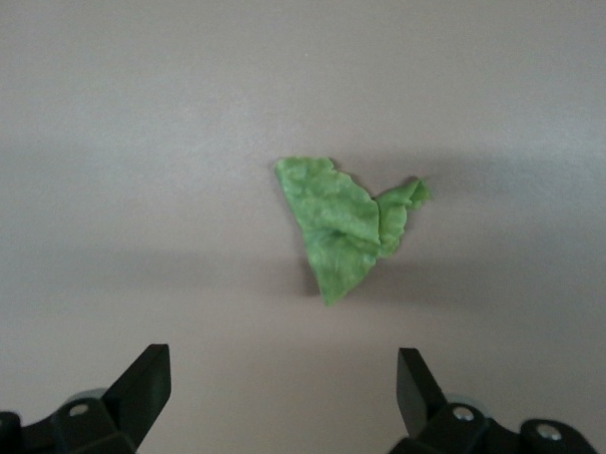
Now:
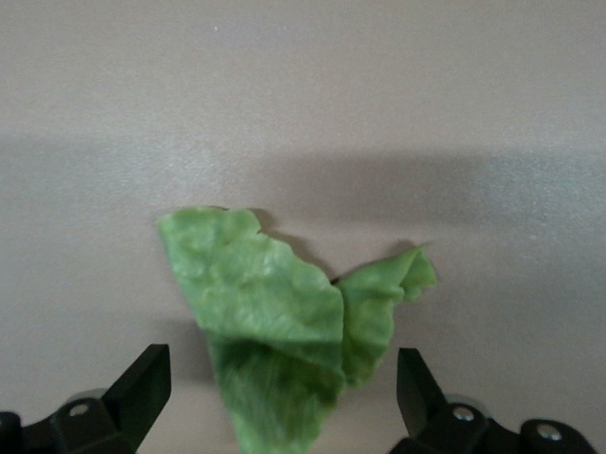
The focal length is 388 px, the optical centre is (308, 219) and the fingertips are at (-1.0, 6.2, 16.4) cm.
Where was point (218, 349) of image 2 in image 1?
[309, 234]
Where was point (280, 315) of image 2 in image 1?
[345, 213]
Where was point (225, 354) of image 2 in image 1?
[313, 237]
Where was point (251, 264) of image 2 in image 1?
[328, 186]
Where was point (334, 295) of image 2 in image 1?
[373, 205]
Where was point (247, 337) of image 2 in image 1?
[327, 226]
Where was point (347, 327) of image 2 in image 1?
[381, 220]
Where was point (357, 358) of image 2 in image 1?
[387, 235]
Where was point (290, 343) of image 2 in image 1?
[350, 228]
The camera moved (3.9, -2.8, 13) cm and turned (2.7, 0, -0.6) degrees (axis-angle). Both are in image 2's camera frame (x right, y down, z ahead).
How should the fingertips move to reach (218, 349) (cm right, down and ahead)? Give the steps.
In image 1: (309, 234)
Lens distortion: small
Without the rotation = (309, 234) rotated by (-2.7, 0, 0.6) degrees = (309, 252)
Disparity in y = 252 - 349 = -97 px
Pixels from centre = 252 - 219 = 33 px
Depth = (focal length * move down - pixels from centre * move ahead) / disparity = (388 * (-2.8) - 33 * 13) / (-97) = (-1086.4 - 429) / (-97) = -1515.4 / (-97) = 15.6 cm
Right of the camera = (x - centre x) * depth / focal length = (218 - 308) * 15.6 / 388 = -3.6 cm
Down from the camera = (y - centre y) * depth / focal length = (349 - 219) * 15.6 / 388 = 5.2 cm
Offset = (right, down, depth) - fingertips = (-3.6, 5.2, 15.6) - (-1.0, 6.2, 16.4) = (-2.6, -1.0, -0.8) cm
Between the fingers? maybe
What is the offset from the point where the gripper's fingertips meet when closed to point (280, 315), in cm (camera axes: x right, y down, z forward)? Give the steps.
In image 1: (345, 213)
Lens distortion: small
Without the rotation = (345, 213) rotated by (-2.7, 0, 0.6) degrees = (345, 232)
Disparity in y = 232 - 315 = -83 px
Pixels from centre = 232 - 219 = 13 px
Depth = (focal length * move down - pixels from centre * move ahead) / disparity = (388 * (-2.8) - 13 * 13) / (-83) = (-1086.4 - 169) / (-83) = -1255.4 / (-83) = 15.1 cm
Right of the camera = (x - centre x) * depth / focal length = (280 - 308) * 15.1 / 388 = -1.1 cm
Down from the camera = (y - centre y) * depth / focal length = (315 - 219) * 15.1 / 388 = 3.7 cm
Offset = (right, down, depth) - fingertips = (-1.1, 3.7, 15.1) - (-1.0, 6.2, 16.4) = (-0.1, -2.5, -1.3) cm
Between the fingers? no
